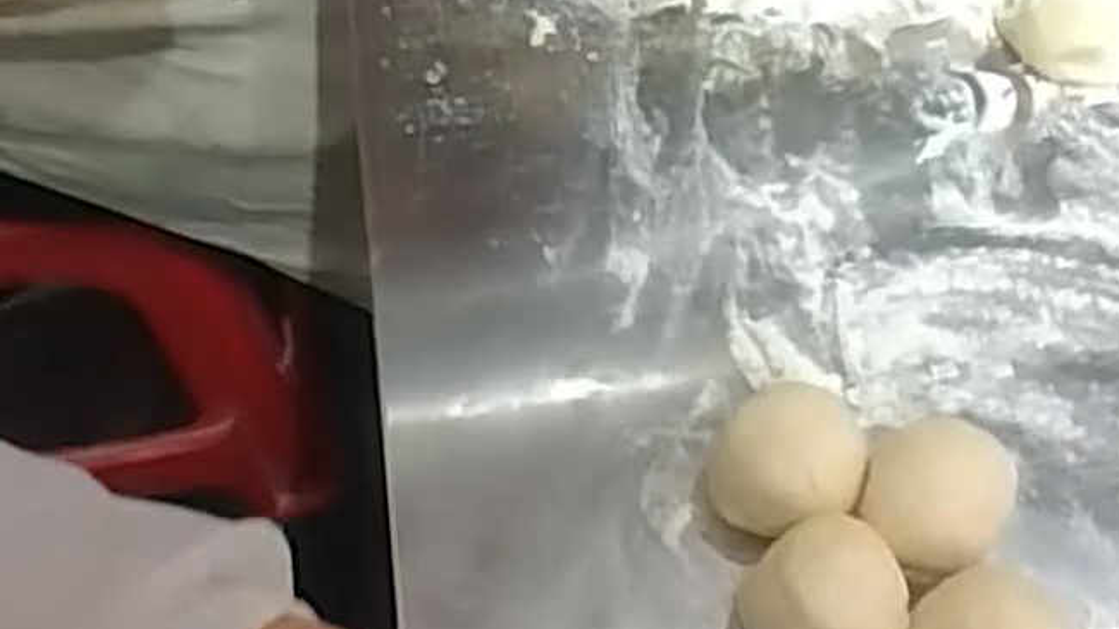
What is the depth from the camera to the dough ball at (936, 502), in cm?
45.3
